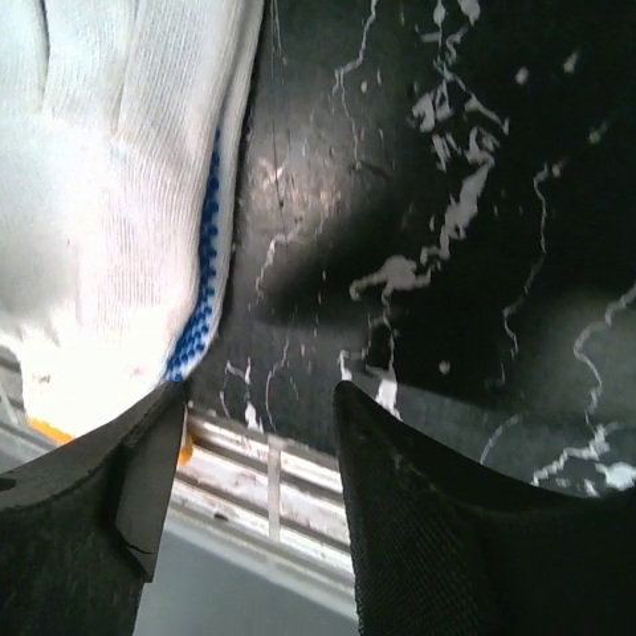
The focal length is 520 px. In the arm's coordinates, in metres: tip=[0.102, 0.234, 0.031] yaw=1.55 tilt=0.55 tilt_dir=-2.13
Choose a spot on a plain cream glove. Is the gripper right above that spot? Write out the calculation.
Plain cream glove: at (47, 129)
Going straight down, the gripper lands at: (292, 349)
Offset right in the image ≈ -0.068 m
Offset up in the image ≈ 0.065 m
Image right, in the arm's axes = (cos(yaw), sin(yaw)) = (cos(1.55), sin(1.55)) = (0.021, 1.000)
Image up, in the arm's axes = (-sin(yaw), cos(yaw)) = (-1.000, 0.021)
Move = offset right × image right + offset up × image up = -0.068 × (0.021, 1.000) + 0.065 × (-1.000, 0.021) = (-0.066, -0.067) m
New position = tip + move = (0.102, 0.234) + (-0.066, -0.067) = (0.036, 0.167) m
Distance to move = √((-0.066)² + (-0.067)²) = 0.094 m
Lined up (within 0.02 m)? 0.094 ≥ 0.02, so no
